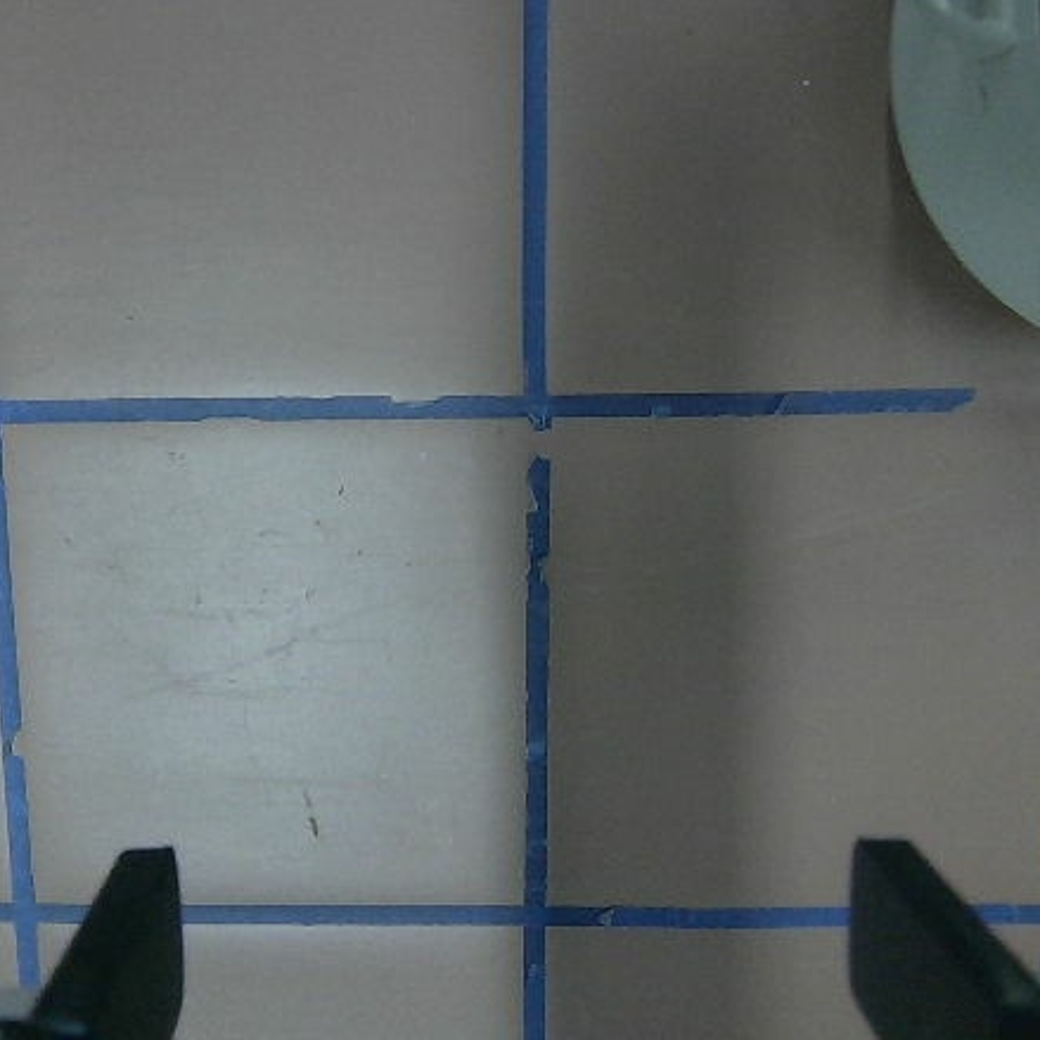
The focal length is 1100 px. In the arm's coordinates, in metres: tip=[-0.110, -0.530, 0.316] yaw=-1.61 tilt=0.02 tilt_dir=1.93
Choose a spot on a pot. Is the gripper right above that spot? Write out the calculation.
Pot: at (996, 188)
Where the gripper would land: (470, 519)
Gap right in the picture ≈ 0.174 m
Gap up in the picture ≈ 0.124 m
Picture right, in the arm's axes = (cos(yaw), sin(yaw)) = (cos(-1.61), sin(-1.61)) = (-0.039, -0.999)
Picture up, in the arm's axes = (-sin(yaw), cos(yaw)) = (0.999, -0.039)
Move = gap right × picture right + gap up × picture up = 0.174 × (-0.039, -0.999) + 0.124 × (0.999, -0.039) = (0.117, -0.179) m
Target = tip + move = (-0.110, -0.530) + (0.117, -0.179) = (0.007, -0.709) m
Distance to move = √(0.117² + (-0.179)²) = 0.214 m
Lined up (within 0.02 m)? 0.214 ≥ 0.02, so no
